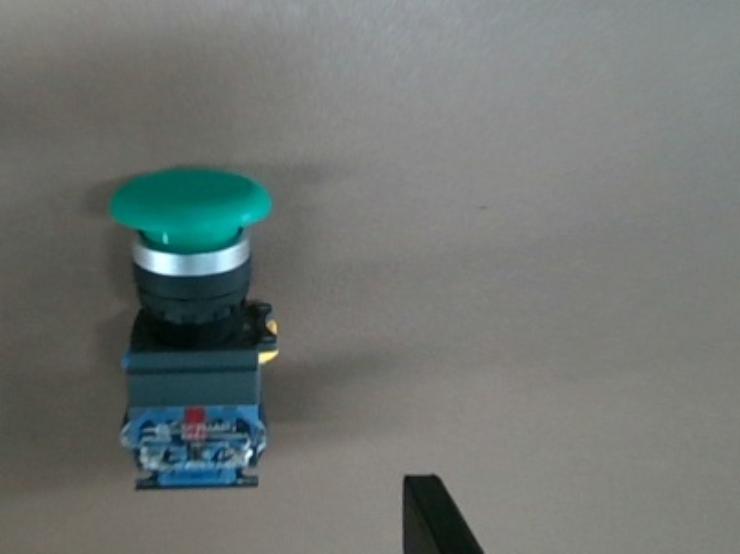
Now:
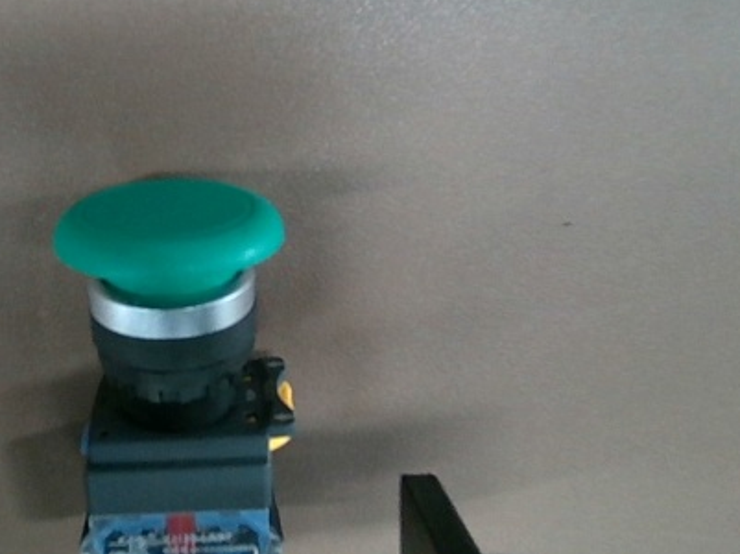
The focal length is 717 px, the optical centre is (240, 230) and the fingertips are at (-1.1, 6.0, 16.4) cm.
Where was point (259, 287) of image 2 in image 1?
[253, 248]
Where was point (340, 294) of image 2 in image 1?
[314, 257]
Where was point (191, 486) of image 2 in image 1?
[202, 387]
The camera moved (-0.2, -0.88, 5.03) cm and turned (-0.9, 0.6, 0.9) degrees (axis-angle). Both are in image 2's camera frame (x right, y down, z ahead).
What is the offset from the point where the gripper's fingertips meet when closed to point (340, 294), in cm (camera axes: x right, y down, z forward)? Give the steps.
In image 1: (314, 257)
Lens distortion: small
Corrected for the turn = (314, 257) rotated by (0.9, -0.6, -0.9) degrees = (307, 245)
Disparity in y = 245 - 294 = -49 px
Pixels from centre = 245 - 230 = 15 px
Depth = (focal length * move down - pixels from centre * move ahead) / disparity = (717 * (-0.88) - 15 * 5.03) / (-49) = (-630.96 - 75.45) / (-49) = -706.41 / (-49) = 14.4 cm
Right of the camera = (x - centre x) * depth / focal length = (340 - 240) * 14.4 / 717 = 2.0 cm
Down from the camera = (y - centre y) * depth / focal length = (294 - 230) * 14.4 / 717 = 1.3 cm
Offset = (right, down, depth) - fingertips = (2.0, 1.3, 14.4) - (-1.1, 6.0, 16.4) = (3.1, -4.7, -2.0) cm
Between the fingers? no
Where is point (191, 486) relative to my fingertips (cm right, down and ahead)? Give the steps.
In image 1: (202, 387)
Lens distortion: small
Corrected for the turn = (202, 387) rotated by (0.9, -0.6, -0.9) degrees = (197, 376)
Disparity in y = 376 - 486 = -110 px
Pixels from centre = 376 - 230 = 146 px
Depth = (focal length * move down - pixels from centre * move ahead) / disparity = (717 * (-0.88) - 146 * 5.03) / (-110) = (-630.96 - 734.38) / (-110) = -1365.34 / (-110) = 12.4 cm
Right of the camera = (x - centre x) * depth / focal length = (191 - 240) * 12.4 / 717 = -0.8 cm
Down from the camera = (y - centre y) * depth / focal length = (486 - 230) * 12.4 / 717 = 4.4 cm
Offset = (right, down, depth) - fingertips = (-0.8, 4.4, 12.4) - (-1.1, 6.0, 16.4) = (0.3, -1.6, -4.0) cm
Between the fingers? no
